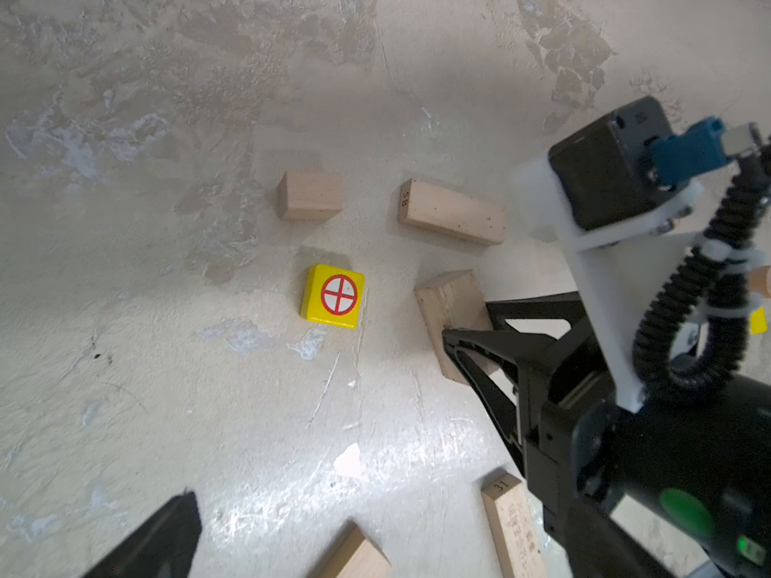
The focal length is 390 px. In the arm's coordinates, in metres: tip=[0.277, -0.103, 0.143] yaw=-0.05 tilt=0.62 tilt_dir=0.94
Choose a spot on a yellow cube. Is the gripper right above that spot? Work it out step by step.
Yellow cube: at (332, 295)
Spot straight below the gripper: (290, 364)
Gap right in the image ~ 0.019 m
Gap up in the image ~ 0.037 m
Image right, in the arm's axes = (cos(yaw), sin(yaw)) = (cos(-0.05), sin(-0.05)) = (0.999, -0.050)
Image up, in the arm's axes = (-sin(yaw), cos(yaw)) = (0.050, 0.999)
Move = gap right * image right + gap up * image up = 0.019 * (0.999, -0.050) + 0.037 * (0.050, 0.999) = (0.021, 0.036) m
Target = tip + move = (0.277, -0.103) + (0.021, 0.036) = (0.298, -0.067) m
Length of the move = sqrt(0.021**2 + 0.036**2) = 0.042 m
Lined up (within 0.02 m)? 0.042 >= 0.02, so no
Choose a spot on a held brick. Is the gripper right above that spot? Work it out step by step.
Held brick: at (448, 309)
Spot straight below the gripper: (290, 364)
Gap right in the image ~ 0.088 m
Gap up in the image ~ 0.028 m
Image right, in the arm's axes = (cos(yaw), sin(yaw)) = (cos(-0.05), sin(-0.05)) = (0.999, -0.050)
Image up, in the arm's axes = (-sin(yaw), cos(yaw)) = (0.050, 0.999)
Move = gap right * image right + gap up * image up = 0.088 * (0.999, -0.050) + 0.028 * (0.050, 0.999) = (0.089, 0.024) m
Target = tip + move = (0.277, -0.103) + (0.089, 0.024) = (0.366, -0.079) m
Length of the move = sqrt(0.089**2 + 0.024**2) = 0.092 m
Lined up (within 0.02 m)? 0.092 >= 0.02, so no
